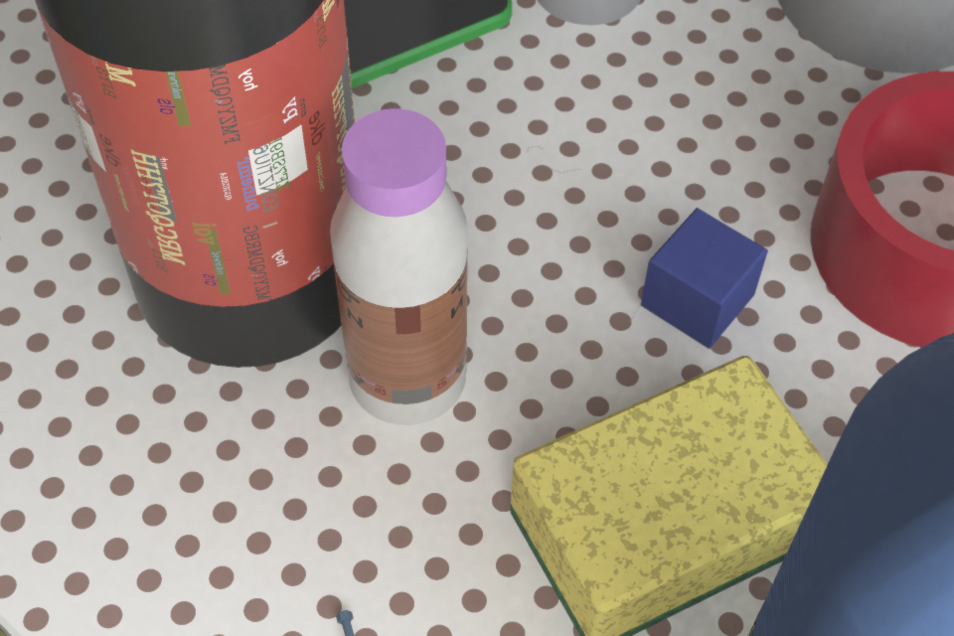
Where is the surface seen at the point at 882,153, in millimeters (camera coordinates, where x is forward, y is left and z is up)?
(558, -157, 64)

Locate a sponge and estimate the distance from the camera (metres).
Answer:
(667, 499), 0.453 metres

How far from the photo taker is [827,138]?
0.583 meters

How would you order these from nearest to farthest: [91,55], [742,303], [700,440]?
[91,55], [700,440], [742,303]

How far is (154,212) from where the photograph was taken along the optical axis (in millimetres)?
449

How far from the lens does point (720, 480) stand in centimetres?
45.6

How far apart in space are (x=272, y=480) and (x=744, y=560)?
161 mm

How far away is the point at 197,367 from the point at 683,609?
19.2 centimetres

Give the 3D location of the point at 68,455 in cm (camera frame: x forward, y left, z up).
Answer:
(50.1, 14.2, -4.8)

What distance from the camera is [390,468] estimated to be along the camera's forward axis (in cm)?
50.0

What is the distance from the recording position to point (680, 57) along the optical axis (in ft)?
1.992

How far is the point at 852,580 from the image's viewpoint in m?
0.227

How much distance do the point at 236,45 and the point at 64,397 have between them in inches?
7.11

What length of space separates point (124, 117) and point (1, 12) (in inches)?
9.49

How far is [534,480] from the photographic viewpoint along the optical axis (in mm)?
456

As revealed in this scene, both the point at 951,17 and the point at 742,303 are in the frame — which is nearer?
the point at 742,303

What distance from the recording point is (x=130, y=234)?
1.545ft
